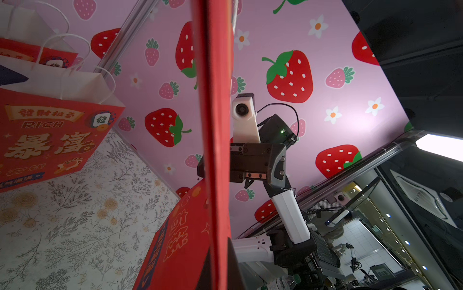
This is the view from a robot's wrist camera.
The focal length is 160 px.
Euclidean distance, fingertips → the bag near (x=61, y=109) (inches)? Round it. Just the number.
15
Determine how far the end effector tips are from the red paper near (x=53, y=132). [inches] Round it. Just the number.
17
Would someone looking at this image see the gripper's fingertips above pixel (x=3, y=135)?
no
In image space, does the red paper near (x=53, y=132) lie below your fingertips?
no
